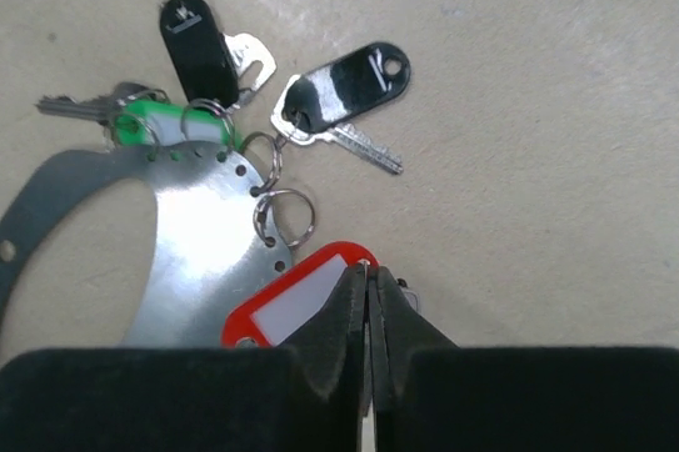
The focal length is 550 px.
- Wiping the photo from its right edge toward its left edge, which gets reached sooner, the green-tagged key located at (204, 126) or the black-tagged key located at (359, 81)?
- the black-tagged key
- A sideways reach starts at the green-tagged key located at (204, 126) and ends at the black-tagged key located at (359, 81). Which image direction is that, right or left?
- right
- Sorting the red-tagged key located at (285, 304) and the black-tagged key located at (359, 81) by pixel row counted from the top, largest first, which ends up first in the list: the black-tagged key located at (359, 81) or the red-tagged key located at (285, 304)?
- the red-tagged key
